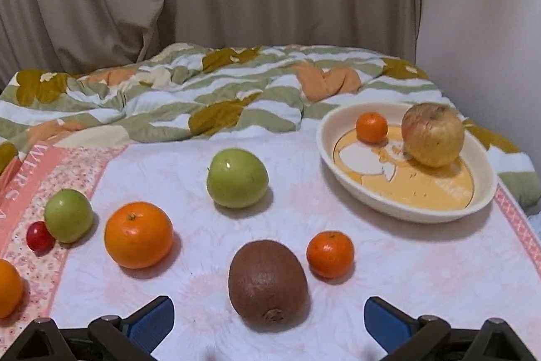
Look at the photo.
Measured in 3D, the distance from the cream bowl at pixel (471, 207) to the small tangerine at pixel (372, 127) is 147 mm.
The brown kiwi has a depth from the camera of 194 mm.
Checking the pink-white cloth against the yellowish apple, the farther from the camera turns out to be the yellowish apple.
The yellowish apple at pixel (432, 133) lies at a distance from the pink-white cloth at pixel (408, 270) of about 141 mm.
